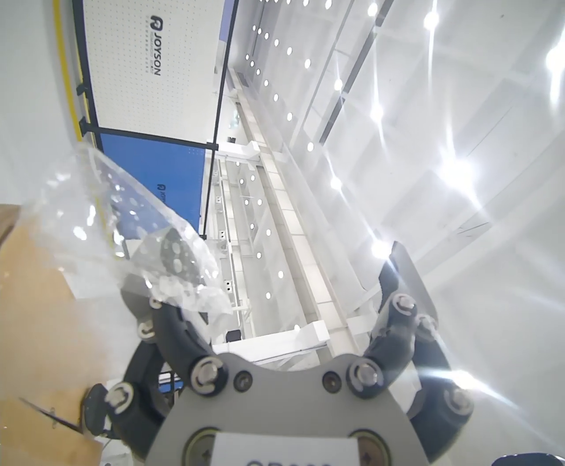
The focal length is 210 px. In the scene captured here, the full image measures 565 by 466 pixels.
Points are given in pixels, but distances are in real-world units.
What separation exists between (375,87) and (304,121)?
2.43m

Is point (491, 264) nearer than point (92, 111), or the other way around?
point (92, 111)

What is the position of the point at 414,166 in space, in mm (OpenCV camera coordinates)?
(2477, -1299, 4041)

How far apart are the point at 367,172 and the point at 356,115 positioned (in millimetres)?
1455

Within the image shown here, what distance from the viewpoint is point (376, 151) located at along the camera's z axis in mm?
4708

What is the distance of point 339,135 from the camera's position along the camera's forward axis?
18.169ft

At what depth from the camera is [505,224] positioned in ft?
9.95

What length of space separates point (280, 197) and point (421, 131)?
4291 millimetres

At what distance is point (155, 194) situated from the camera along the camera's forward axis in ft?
8.11

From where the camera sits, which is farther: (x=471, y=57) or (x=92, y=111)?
(x=471, y=57)

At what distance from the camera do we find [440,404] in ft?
0.20

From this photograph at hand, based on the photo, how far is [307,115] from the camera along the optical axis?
644.0 cm

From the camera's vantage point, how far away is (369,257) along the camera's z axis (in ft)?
16.28

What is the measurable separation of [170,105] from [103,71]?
526 millimetres

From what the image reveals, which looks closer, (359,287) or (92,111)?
(92,111)

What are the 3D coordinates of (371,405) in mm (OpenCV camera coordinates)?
(22, 46, 54)

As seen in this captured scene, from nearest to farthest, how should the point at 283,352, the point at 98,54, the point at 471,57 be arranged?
the point at 98,54 < the point at 471,57 < the point at 283,352

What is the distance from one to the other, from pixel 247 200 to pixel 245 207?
0.29 m

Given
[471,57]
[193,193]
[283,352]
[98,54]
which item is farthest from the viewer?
[283,352]

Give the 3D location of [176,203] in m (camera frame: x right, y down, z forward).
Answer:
(-1.424, -0.385, 2.661)

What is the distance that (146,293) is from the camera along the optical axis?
81 millimetres

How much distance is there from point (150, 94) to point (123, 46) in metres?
0.37

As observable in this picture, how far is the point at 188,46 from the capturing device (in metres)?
1.59
